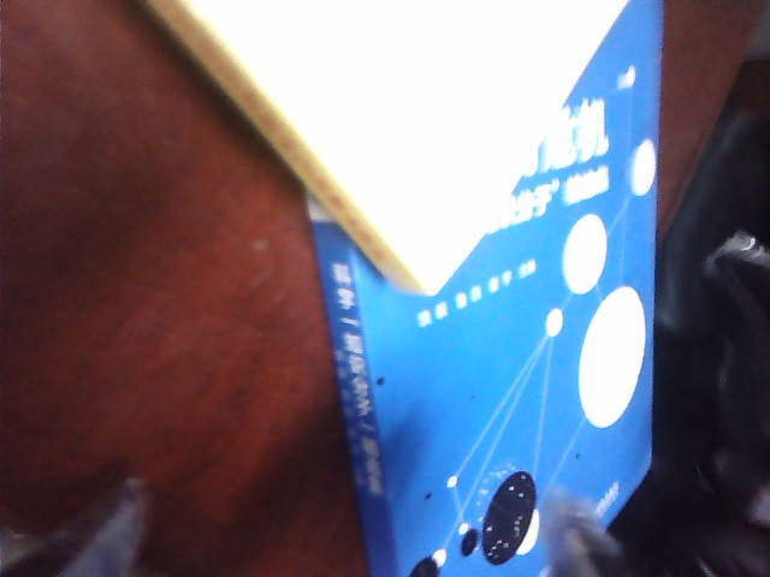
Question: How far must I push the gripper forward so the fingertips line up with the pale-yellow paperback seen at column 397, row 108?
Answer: 4.4 cm ahead.

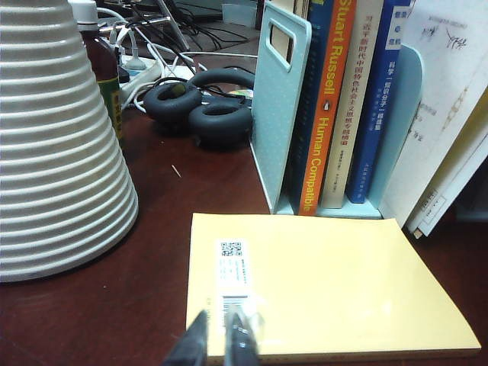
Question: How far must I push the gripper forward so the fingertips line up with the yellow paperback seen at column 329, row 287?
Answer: 12.2 cm ahead.

